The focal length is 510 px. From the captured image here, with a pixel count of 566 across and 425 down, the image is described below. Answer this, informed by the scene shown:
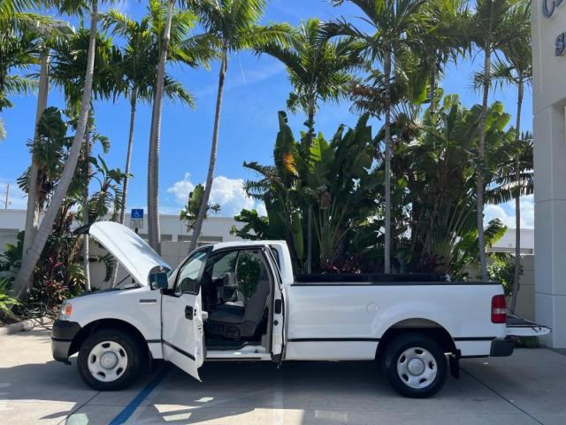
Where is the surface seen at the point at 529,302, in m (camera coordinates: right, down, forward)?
(5.89, 2.15, 12.14)

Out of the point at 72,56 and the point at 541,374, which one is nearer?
the point at 541,374

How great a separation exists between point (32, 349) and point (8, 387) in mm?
2488

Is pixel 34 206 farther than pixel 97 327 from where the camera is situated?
Yes

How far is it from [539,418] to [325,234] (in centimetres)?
835

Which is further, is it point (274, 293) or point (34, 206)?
point (34, 206)

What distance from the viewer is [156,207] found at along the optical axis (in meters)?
13.5

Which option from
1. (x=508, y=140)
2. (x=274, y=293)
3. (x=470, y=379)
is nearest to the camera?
(x=274, y=293)

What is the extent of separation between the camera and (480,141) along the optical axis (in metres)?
11.2

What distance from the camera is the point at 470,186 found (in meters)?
12.7

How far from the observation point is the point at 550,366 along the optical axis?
26.0 ft

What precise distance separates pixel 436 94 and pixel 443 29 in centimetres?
365

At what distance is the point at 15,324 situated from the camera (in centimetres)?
1055

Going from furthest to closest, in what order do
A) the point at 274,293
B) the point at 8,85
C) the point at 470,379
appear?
1. the point at 8,85
2. the point at 470,379
3. the point at 274,293

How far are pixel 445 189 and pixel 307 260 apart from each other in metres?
3.94

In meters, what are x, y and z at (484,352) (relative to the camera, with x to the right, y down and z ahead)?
(2.43, 1.68, 6.11)

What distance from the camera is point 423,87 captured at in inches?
503

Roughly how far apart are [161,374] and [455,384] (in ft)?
13.4

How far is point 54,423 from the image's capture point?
521 cm

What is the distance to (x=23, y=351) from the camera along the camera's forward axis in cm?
861

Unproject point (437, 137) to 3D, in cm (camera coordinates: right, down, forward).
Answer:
(360, -175, 1184)

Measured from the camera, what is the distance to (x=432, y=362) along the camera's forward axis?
6160 mm

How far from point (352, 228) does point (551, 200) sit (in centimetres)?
558
